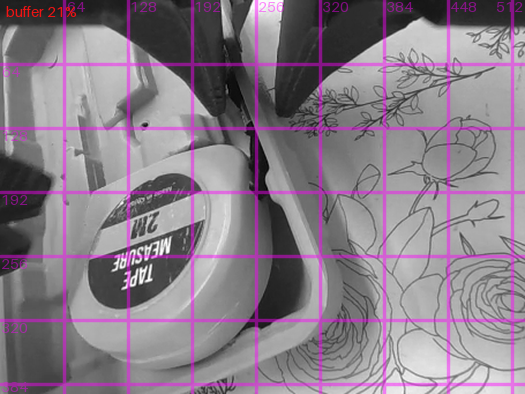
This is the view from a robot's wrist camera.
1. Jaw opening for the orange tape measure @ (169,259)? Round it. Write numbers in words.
six centimetres
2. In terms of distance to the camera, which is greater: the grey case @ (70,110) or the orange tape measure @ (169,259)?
the grey case
